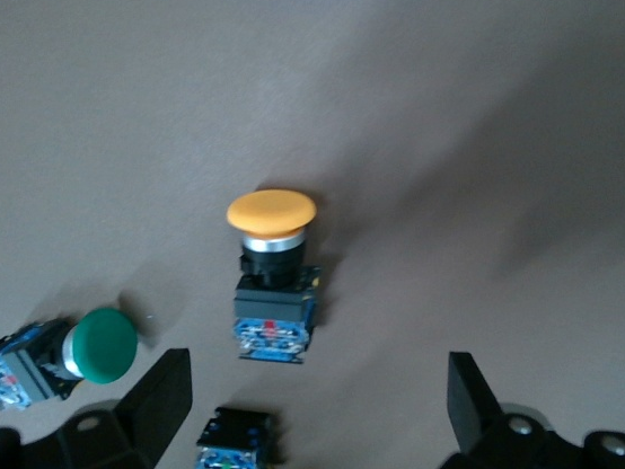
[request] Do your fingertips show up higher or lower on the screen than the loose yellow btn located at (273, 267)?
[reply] lower
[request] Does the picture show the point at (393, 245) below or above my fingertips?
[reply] above
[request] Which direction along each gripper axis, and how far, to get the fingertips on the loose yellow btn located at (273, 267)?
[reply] left 24 mm; up 27 mm; forward 33 mm
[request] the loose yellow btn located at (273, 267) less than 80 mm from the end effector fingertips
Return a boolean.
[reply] true
